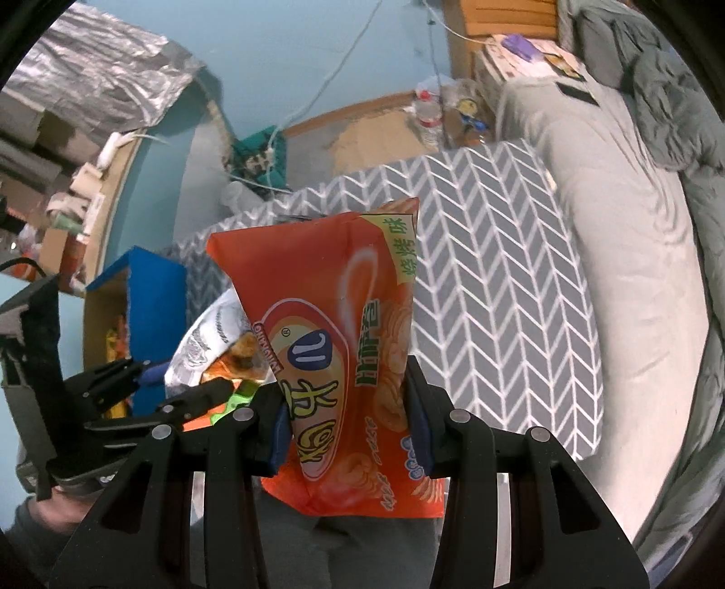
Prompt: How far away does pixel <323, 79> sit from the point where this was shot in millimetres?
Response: It's about 1001 millimeters away.

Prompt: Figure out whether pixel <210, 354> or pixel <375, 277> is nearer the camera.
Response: Pixel <375, 277> is closer to the camera.

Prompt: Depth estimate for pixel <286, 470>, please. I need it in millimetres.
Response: That's 87 millimeters.

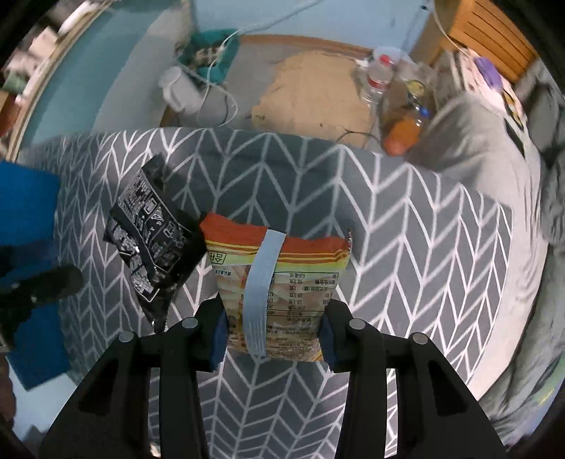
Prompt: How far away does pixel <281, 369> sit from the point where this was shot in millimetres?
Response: It's about 140 millimeters away.

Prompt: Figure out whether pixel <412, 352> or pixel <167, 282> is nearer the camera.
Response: Pixel <412, 352> is closer to the camera.

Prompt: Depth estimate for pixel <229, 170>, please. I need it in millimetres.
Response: That's 152 millimeters.

